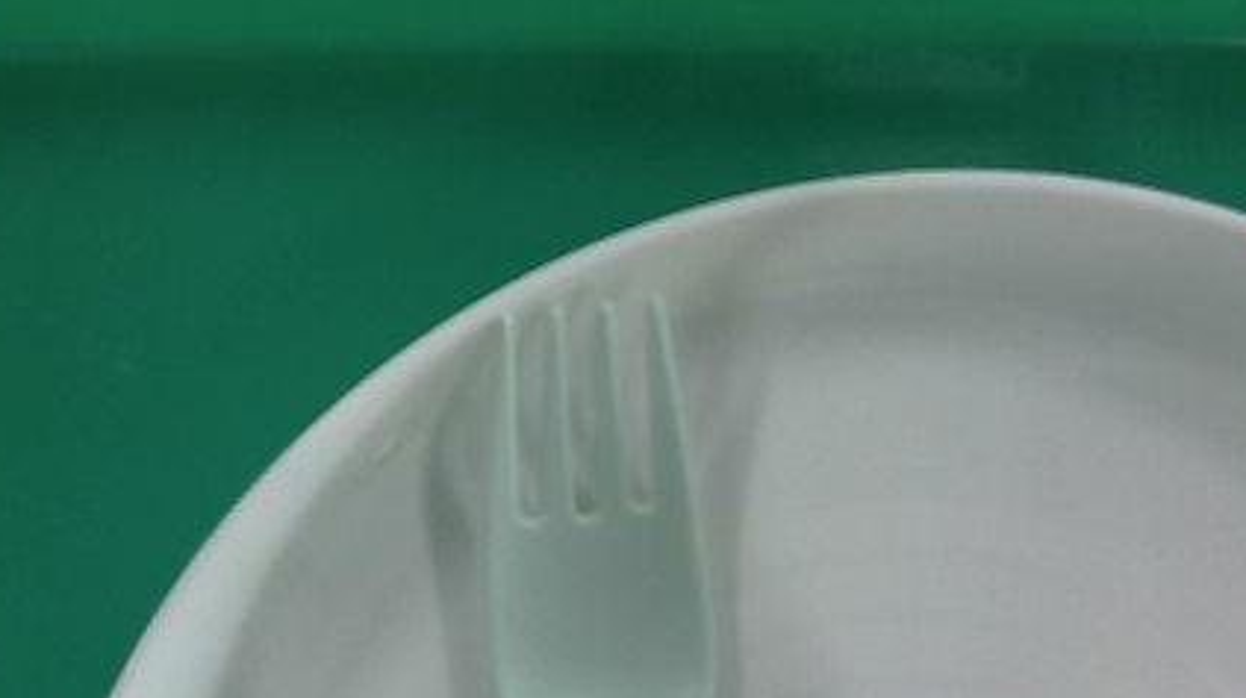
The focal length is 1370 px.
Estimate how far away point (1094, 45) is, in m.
0.154
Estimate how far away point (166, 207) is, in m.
0.154
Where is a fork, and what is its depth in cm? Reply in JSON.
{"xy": [593, 558], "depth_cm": 14.4}
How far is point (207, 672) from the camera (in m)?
0.140
